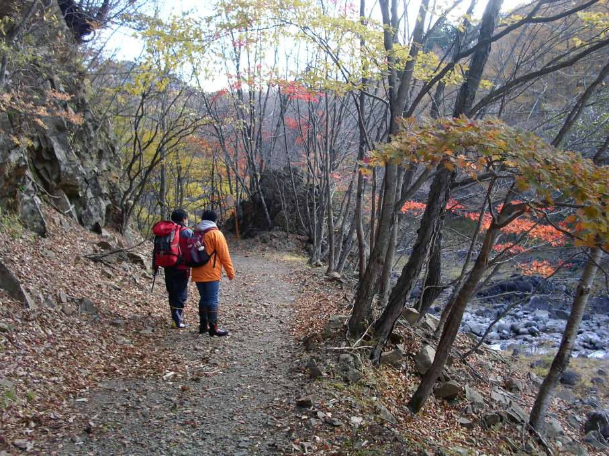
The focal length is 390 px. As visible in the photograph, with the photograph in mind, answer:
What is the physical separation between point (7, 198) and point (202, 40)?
4.23m

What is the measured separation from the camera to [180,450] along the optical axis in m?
3.12

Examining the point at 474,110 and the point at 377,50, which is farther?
the point at 377,50

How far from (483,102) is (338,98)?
6.64m

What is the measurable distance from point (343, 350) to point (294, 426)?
5.43ft

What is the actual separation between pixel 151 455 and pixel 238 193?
21.8m

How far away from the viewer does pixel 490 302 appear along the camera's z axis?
17.5 metres

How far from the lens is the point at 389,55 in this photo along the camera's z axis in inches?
201

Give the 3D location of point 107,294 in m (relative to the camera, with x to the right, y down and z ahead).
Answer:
(-3.40, 1.14, 6.77)

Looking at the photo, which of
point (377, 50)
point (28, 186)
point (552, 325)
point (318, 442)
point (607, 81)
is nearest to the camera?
point (318, 442)

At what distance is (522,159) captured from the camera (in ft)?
9.06

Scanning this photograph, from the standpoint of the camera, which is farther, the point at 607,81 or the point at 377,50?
the point at 607,81

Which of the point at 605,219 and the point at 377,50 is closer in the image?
the point at 605,219

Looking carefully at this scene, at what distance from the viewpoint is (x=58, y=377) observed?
3.98m

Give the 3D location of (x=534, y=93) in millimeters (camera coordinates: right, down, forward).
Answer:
(6383, -3731, 10875)

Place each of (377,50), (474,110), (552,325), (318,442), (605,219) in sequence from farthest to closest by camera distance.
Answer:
(552,325) > (377,50) > (474,110) > (318,442) > (605,219)

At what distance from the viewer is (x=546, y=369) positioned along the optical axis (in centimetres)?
1026

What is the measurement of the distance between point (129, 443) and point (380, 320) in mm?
3339

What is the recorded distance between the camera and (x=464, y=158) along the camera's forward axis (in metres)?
3.56

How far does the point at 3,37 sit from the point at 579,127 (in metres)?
11.8

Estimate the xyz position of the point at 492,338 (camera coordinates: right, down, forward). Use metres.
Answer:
(6.64, 3.90, 13.87)

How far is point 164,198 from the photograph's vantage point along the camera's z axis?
18203 millimetres

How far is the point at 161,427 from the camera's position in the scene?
3.41m
